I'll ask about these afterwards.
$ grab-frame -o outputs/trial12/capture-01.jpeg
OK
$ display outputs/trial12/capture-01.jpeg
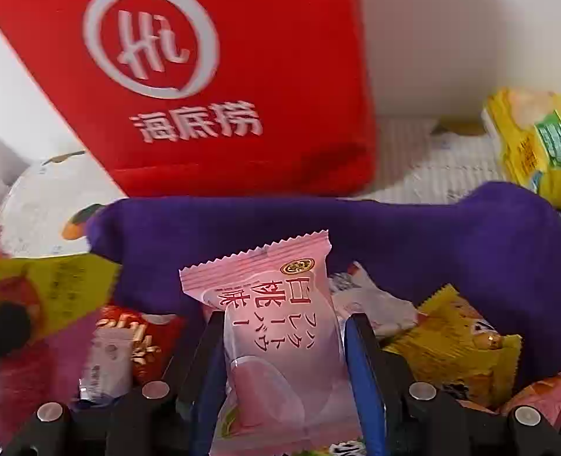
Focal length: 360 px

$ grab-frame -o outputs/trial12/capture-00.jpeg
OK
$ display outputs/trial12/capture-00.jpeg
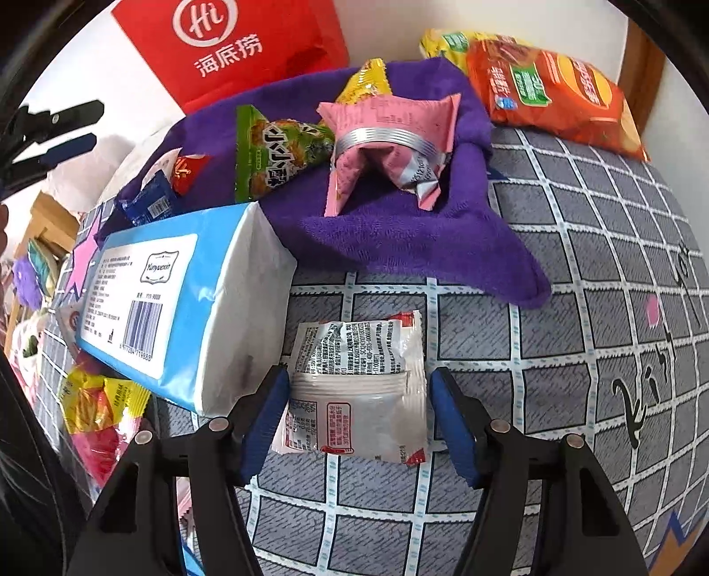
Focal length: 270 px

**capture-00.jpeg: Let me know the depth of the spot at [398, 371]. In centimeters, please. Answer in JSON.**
{"estimate_cm": 10.4}

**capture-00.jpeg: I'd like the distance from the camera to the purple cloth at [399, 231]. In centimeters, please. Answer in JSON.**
{"estimate_cm": 11.0}

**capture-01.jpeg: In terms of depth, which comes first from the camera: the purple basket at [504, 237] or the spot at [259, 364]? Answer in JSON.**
{"estimate": "spot at [259, 364]"}

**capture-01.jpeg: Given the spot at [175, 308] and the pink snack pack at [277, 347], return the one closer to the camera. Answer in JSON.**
{"estimate": "pink snack pack at [277, 347]"}

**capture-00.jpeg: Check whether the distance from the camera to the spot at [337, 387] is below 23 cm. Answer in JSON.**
{"estimate": true}

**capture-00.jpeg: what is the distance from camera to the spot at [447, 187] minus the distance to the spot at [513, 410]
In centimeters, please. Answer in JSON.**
{"estimate_cm": 3.9}

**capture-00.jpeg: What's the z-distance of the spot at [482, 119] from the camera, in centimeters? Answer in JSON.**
{"estimate_cm": 12.5}

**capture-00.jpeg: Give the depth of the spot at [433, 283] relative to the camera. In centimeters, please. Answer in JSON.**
{"estimate_cm": 13.6}

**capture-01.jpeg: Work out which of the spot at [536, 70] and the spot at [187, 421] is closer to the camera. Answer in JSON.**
{"estimate": "spot at [187, 421]"}

